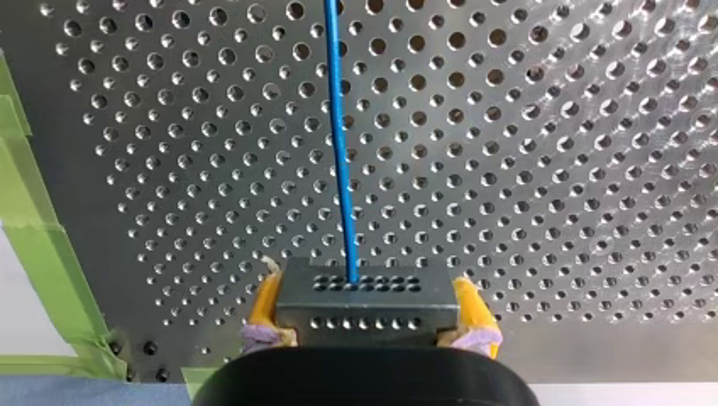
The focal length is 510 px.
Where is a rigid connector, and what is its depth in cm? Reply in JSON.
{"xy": [366, 293], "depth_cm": 11.9}
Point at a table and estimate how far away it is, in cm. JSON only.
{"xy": [551, 168], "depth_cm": 29.3}
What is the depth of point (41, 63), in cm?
28.1
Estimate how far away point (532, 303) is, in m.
0.347
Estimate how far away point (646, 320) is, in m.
0.349
